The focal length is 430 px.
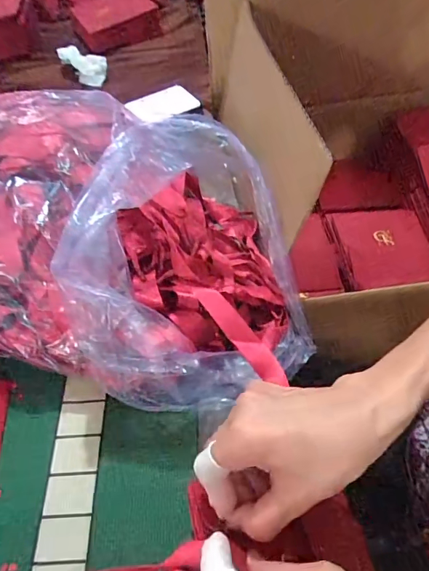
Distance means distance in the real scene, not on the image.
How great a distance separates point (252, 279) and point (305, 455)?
0.206m

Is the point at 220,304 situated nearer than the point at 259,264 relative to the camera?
Yes

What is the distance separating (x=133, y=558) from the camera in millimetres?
317

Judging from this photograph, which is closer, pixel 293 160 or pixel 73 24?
pixel 293 160

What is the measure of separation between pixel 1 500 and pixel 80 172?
0.284m

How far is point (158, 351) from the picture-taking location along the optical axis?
33.3 centimetres

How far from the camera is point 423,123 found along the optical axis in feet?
2.496

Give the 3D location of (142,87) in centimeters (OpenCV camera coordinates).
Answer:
(-13.6, -37.1, 80.3)

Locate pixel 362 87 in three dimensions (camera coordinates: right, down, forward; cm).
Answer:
(23.9, -32.0, 69.2)

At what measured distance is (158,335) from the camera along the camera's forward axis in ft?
1.092

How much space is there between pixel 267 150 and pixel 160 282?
43.4cm

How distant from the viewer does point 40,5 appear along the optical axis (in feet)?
3.334

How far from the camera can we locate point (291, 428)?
0.258 metres

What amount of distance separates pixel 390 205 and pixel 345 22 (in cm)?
28.1

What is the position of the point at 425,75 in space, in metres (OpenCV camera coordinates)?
(0.343, -0.342, 0.698)

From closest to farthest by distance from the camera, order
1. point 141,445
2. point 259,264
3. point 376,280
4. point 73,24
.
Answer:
point 141,445 → point 259,264 → point 376,280 → point 73,24

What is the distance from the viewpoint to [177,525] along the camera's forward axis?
32.9cm

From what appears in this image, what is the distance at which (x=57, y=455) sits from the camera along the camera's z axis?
14.37 inches

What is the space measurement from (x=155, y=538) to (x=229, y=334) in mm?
166

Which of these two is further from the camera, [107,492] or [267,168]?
[267,168]

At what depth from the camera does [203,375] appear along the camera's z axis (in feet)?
1.202

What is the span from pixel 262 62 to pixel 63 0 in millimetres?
678

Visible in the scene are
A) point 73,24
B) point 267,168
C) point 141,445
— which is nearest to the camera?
point 141,445
